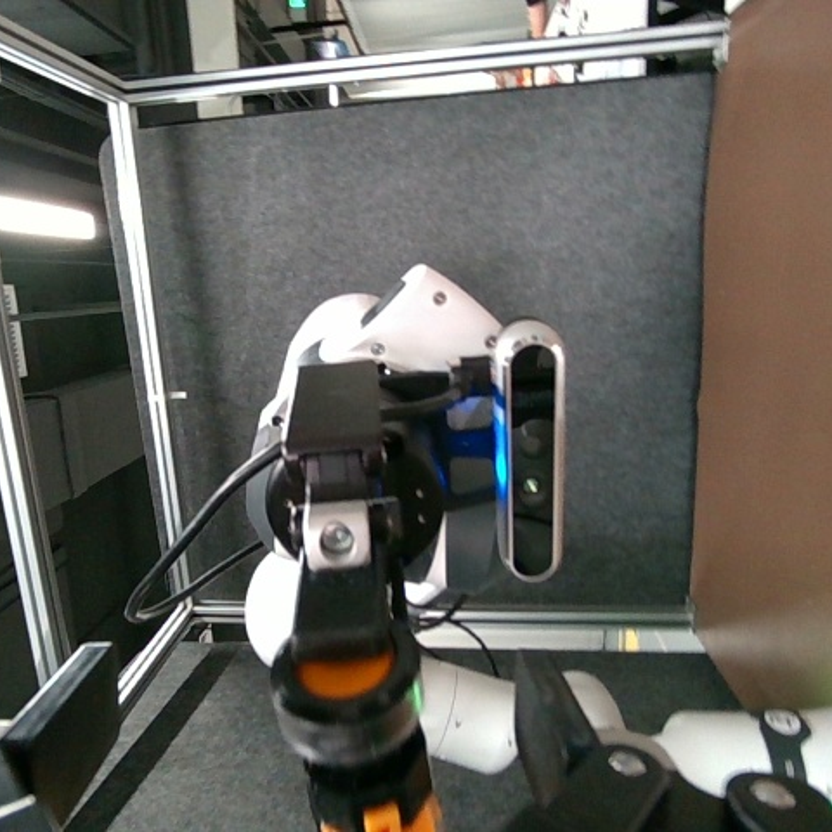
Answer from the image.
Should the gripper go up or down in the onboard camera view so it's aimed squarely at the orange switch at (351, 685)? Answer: down
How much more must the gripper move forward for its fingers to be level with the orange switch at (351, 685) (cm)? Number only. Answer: 0.8
